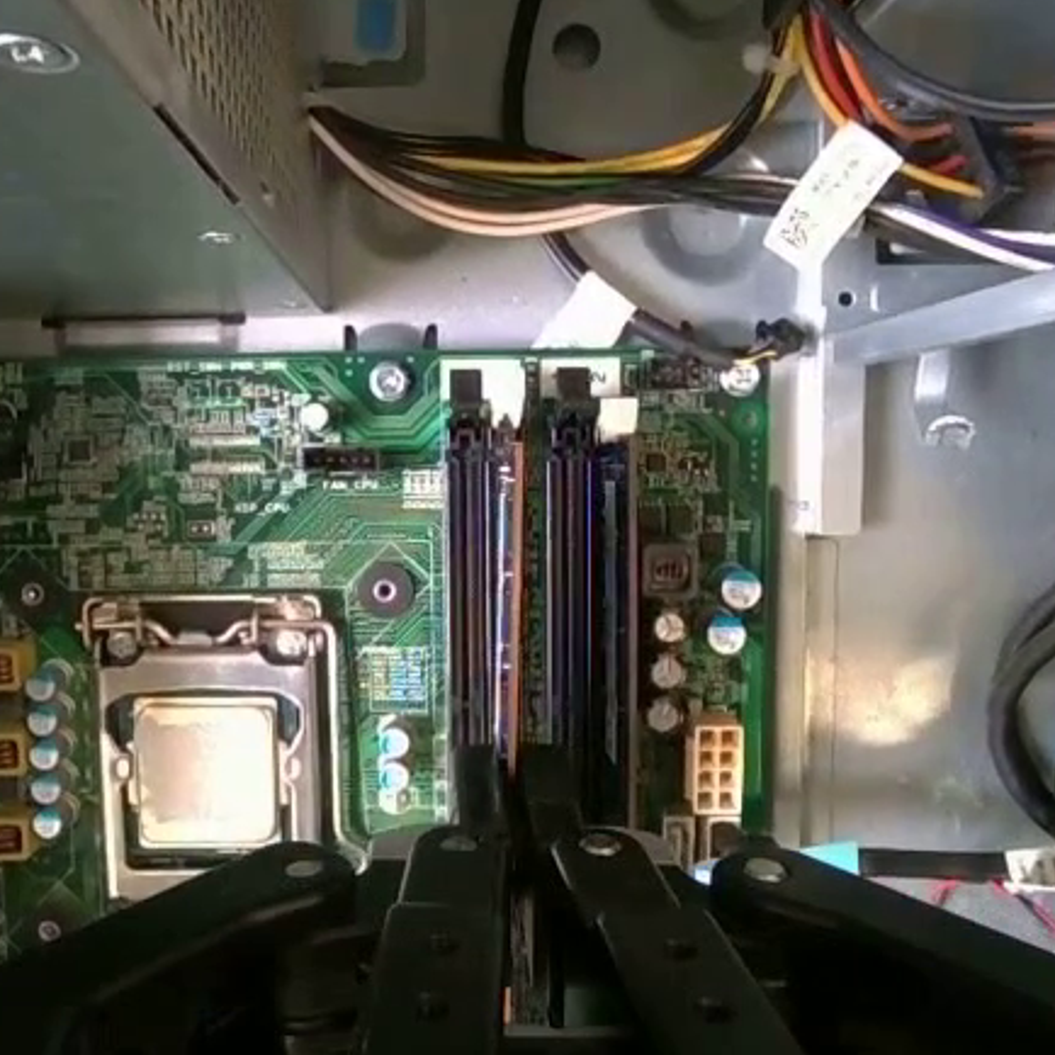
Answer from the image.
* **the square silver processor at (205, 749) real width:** 30 millimetres
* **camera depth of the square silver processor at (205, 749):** 201 millimetres
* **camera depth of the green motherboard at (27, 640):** 203 millimetres
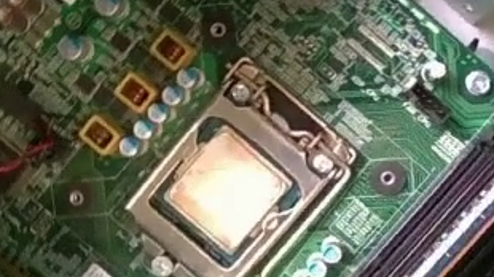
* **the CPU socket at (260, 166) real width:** 67 millimetres
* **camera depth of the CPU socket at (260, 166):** 207 millimetres
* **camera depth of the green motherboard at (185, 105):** 208 millimetres
